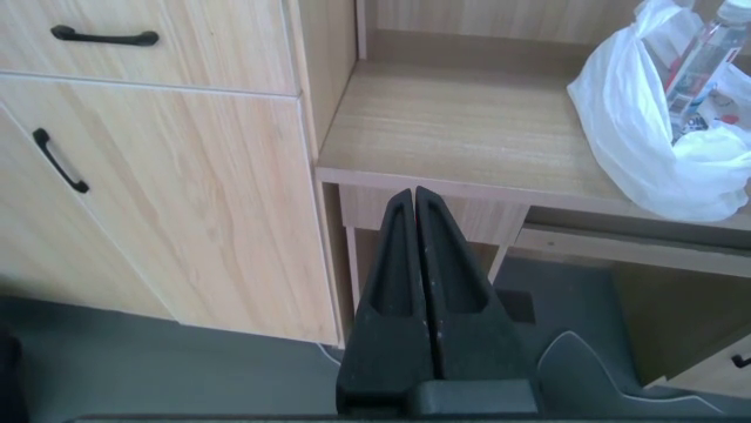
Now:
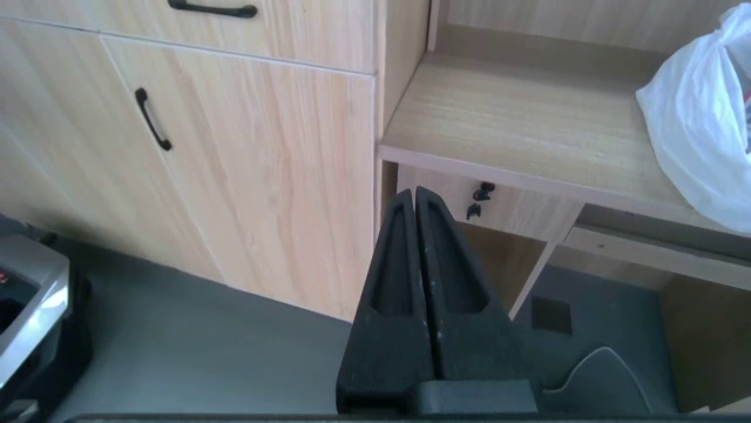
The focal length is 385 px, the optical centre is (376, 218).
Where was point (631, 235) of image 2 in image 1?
[578, 230]
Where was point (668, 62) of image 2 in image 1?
[593, 57]
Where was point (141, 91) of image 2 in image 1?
[40, 131]
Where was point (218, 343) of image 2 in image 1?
[175, 386]
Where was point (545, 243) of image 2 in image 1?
[497, 247]
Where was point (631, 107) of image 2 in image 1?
[565, 102]
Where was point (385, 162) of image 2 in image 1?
[325, 184]
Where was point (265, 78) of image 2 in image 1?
[181, 108]
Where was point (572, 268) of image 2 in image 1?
[528, 258]
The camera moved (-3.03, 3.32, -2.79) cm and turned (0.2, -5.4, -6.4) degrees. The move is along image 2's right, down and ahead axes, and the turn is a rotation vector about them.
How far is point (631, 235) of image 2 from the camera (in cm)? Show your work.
In image 1: (578, 230)
Lens distortion: small
Without the rotation = (578, 230) rotated by (-0.2, 5.4, 6.4) degrees = (624, 258)
Shift in y = 258 - 235 = 23 px
Pixels from centre = 258 - 218 = 40 px
Depth = (focal length × move down - pixels from centre × move ahead) / shift = (385 × 3.32 - 40 × (-2.79)) / 23 = (1278.2 - (-111.6)) / 23 = 1389.8 / 23 = 60.4 cm
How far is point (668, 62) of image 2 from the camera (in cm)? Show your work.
In image 1: (593, 57)
Lens distortion: small
Without the rotation = (593, 57) rotated by (-0.2, 5.4, 6.4) degrees = (661, 77)
Shift in y = 77 - 62 = 15 px
Pixels from centre = 77 - 218 = -141 px
Depth = (focal length × move down - pixels from centre × move ahead) / shift = (385 × 3.32 - (-141) × (-2.79)) / 15 = (1278.2 - 393.39) / 15 = 884.81 / 15 = 59.0 cm
